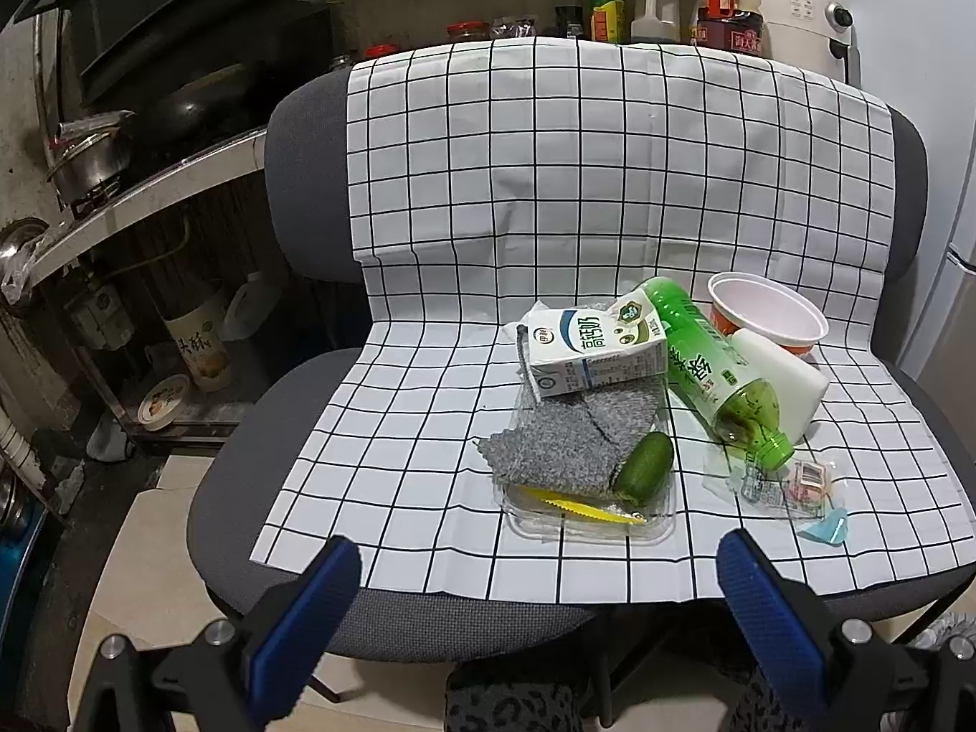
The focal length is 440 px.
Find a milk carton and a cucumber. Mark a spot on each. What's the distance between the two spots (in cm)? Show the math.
Milk carton: pixel (593, 351), depth ≈ 33.6 cm
Cucumber: pixel (643, 466), depth ≈ 30.8 cm
Gap in the image plane ≈ 9.2 cm
Depth gap = 33.6 − 30.8 = 2.8 cm
Total distance = √(gap in the image plane² + depth gap²) = √(9.2² + 2.8²) = 9.6 cm
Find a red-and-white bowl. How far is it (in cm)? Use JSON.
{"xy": [769, 315], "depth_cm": 47.8}
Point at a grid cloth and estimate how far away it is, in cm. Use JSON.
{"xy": [410, 437], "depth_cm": 40.6}
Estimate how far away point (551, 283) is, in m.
0.501
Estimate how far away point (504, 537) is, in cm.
31.8
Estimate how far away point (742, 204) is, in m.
0.430
